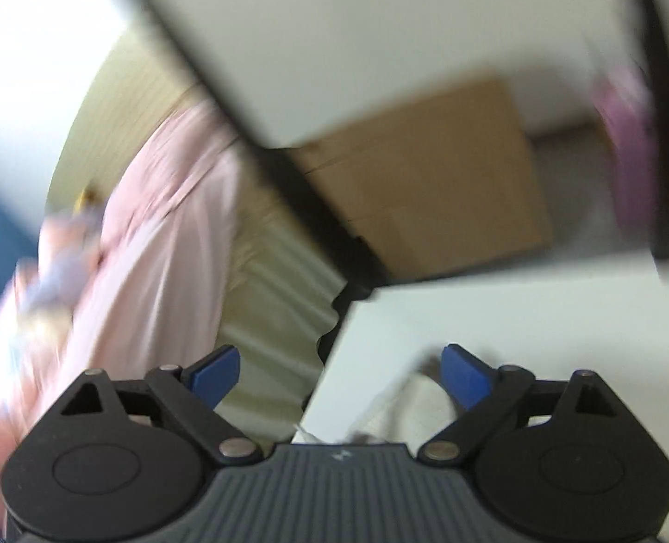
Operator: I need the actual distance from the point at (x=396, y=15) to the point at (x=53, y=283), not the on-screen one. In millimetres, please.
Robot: 987 mm
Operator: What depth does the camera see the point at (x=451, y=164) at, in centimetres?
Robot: 56.3 cm
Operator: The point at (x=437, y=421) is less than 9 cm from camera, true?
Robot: no
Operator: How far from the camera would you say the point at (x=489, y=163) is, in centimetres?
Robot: 53.9 cm
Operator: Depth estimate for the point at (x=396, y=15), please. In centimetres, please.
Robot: 15.9 cm
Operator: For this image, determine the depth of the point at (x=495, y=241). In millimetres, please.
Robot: 677 mm
